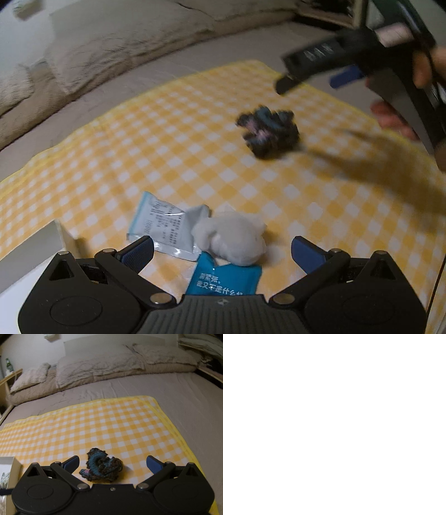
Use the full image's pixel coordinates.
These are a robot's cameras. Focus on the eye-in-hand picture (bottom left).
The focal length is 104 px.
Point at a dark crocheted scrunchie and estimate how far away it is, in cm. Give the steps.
Pixel: (102, 467)
Opposite edges: (86, 461), (118, 475)
Size in the image = sqrt((118 - 86)^2 + (475 - 461)^2) = 35 px
Actual size: about 7.5 cm
Depth = focal length * actual size / size in the image = 104 * 7.5 / 35 = 22.3 cm
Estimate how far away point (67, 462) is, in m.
0.100
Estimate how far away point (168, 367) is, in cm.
72.5
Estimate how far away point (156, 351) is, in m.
0.703
